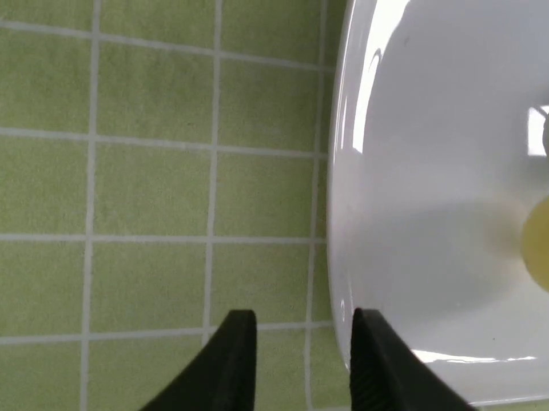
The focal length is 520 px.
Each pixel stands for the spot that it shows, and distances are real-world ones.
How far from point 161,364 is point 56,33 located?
139 millimetres

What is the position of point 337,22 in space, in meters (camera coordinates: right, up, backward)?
(0.029, 0.085, -0.240)

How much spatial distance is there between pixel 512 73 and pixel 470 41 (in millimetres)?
29

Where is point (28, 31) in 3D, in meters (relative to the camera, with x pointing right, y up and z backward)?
(-0.093, 0.066, -0.200)

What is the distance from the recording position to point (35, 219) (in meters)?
0.202

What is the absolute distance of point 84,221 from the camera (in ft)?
0.681

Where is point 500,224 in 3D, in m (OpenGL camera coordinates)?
(0.116, -0.010, -0.264)

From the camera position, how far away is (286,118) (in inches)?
9.16

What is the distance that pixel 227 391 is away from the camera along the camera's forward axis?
3.17 inches

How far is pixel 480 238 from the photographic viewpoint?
0.261 metres

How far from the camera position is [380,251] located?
0.794 ft

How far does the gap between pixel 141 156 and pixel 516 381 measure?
22.1 centimetres

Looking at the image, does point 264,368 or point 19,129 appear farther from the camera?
point 264,368

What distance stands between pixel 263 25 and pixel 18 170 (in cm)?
11.7

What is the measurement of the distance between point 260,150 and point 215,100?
29mm

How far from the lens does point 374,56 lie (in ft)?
0.781

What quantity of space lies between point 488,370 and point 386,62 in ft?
0.542

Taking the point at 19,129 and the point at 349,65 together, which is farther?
the point at 349,65

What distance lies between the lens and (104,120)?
0.209 meters

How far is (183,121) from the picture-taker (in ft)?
0.717
